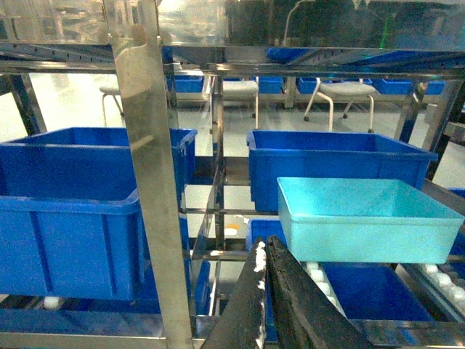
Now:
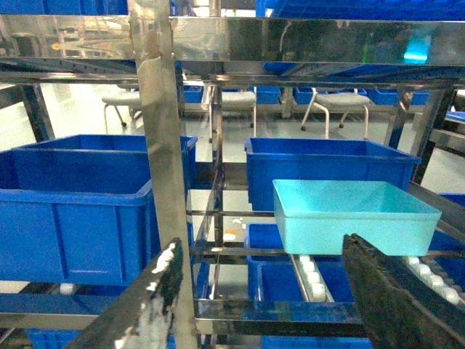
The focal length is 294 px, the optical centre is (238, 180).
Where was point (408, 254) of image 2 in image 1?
[425, 261]
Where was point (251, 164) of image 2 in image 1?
[254, 161]
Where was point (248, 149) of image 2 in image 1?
[251, 144]
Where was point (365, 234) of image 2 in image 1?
[376, 240]
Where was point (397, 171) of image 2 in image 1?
[410, 168]
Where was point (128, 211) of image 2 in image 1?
[116, 221]
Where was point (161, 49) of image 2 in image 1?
[146, 33]
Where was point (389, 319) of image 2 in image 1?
on the gripper
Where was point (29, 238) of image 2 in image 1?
[7, 249]
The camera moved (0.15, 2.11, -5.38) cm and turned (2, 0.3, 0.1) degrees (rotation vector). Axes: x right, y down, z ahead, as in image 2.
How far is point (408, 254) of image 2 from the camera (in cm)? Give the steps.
In image 1: (425, 261)
Lens distortion: small
Corrected for the turn = (425, 261) rotated by (-2, -0.3, -0.1) degrees = (425, 272)
Disparity in y = 272 - 254 = 18 px
Pixels from centre = 272 - 180 = 92 px
Depth = (focal length · move down - pixels from centre · move ahead) / disparity = (294 · 2.11 - 92 · (-5.38)) / 18 = (620.34 - (-494.96)) / 18 = 1115.3 / 18 = 62.0 cm
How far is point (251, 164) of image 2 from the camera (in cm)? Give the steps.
In image 1: (254, 161)
Lens distortion: small
Corrected for the turn = (254, 161) rotated by (-2, -0.3, -0.1) degrees = (252, 171)
Disparity in y = 171 - 164 = 7 px, too small to triangulate
Estimated depth ≈ 81.5 cm
